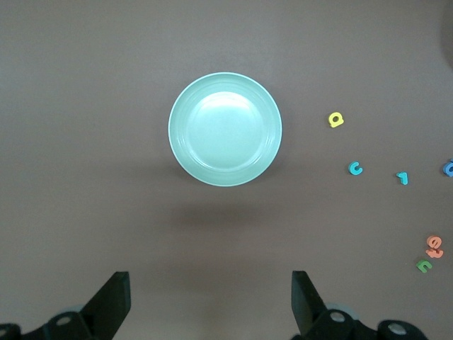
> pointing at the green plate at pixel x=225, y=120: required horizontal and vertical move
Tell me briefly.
The offset is 0.1 in right and 5.0 in up.
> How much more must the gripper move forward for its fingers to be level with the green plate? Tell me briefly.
Around 13.5 in to go.
